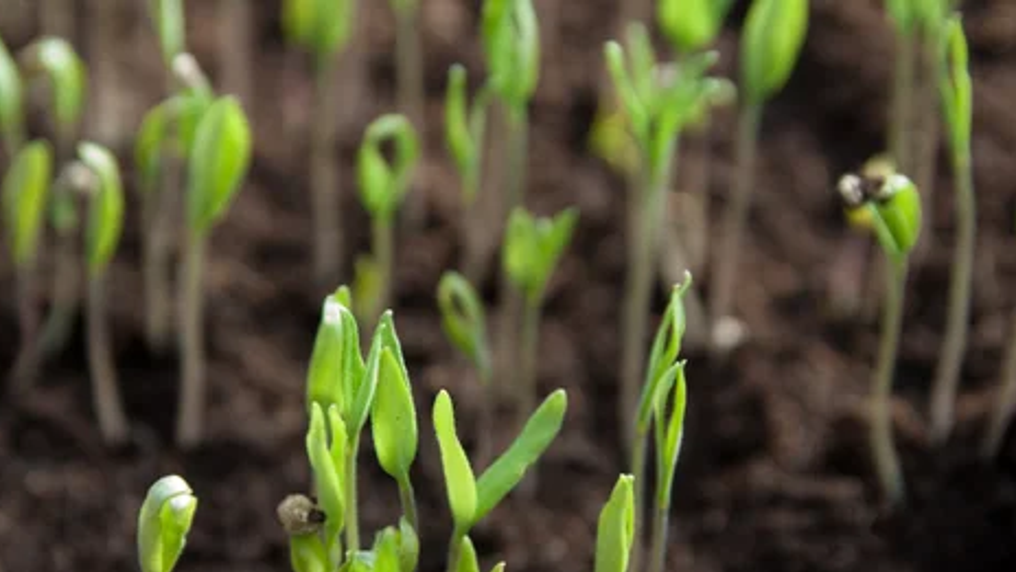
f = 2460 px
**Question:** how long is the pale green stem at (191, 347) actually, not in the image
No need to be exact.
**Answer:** 3 centimeters

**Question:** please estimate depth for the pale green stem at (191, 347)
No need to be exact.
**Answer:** 31 centimeters

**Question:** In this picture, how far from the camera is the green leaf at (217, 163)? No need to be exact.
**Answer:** 29 centimeters

